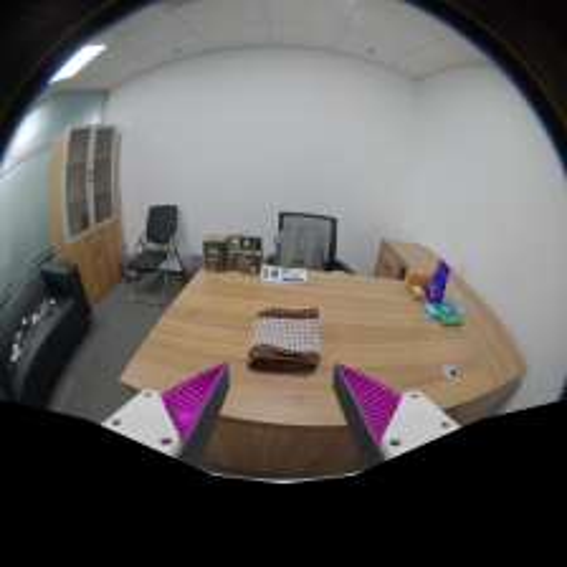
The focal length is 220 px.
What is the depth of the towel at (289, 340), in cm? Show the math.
Real size ≈ 16.4 cm
Edges: (255, 338), (318, 342)
Apparent size = √((318 - 255)² + (342 - 338)²) = 63 px
Depth = focal length × real size / apparent size = 220 × 16.4 / 63 = 57.3 cm
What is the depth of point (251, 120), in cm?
153.0
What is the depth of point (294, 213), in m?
1.50
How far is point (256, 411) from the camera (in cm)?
41.2
